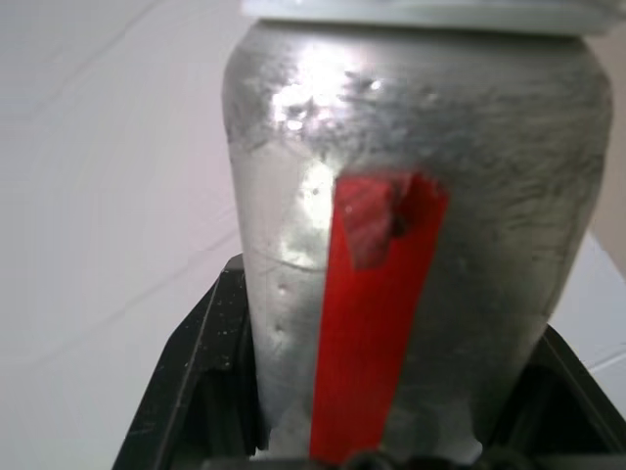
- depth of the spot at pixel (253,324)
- 0.063 metres
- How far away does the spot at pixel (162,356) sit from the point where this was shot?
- 0.062 metres
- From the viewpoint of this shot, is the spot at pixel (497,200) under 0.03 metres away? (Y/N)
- N
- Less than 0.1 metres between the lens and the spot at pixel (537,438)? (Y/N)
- Y
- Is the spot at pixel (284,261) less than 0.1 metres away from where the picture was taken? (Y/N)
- Y
